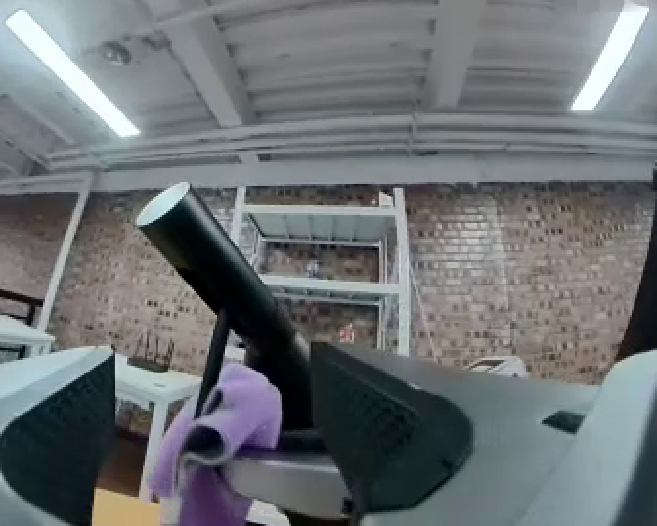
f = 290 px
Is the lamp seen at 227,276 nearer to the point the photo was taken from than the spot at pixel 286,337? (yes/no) yes
